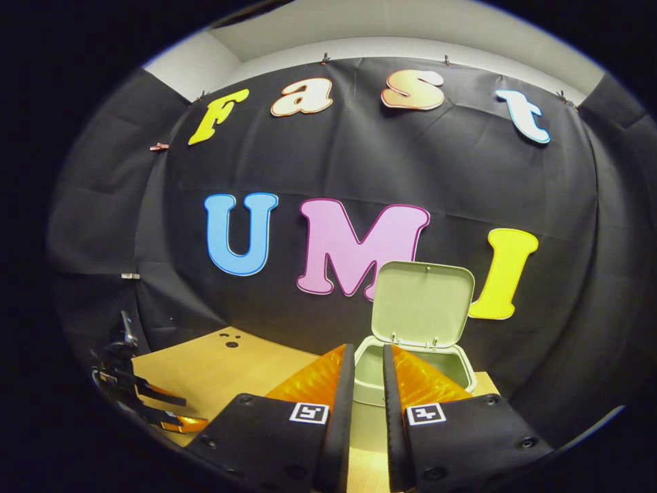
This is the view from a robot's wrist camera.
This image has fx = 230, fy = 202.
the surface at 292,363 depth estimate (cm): 70
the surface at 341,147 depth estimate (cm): 56
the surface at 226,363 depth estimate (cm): 62
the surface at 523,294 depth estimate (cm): 42
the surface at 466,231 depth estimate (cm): 47
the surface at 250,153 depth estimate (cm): 66
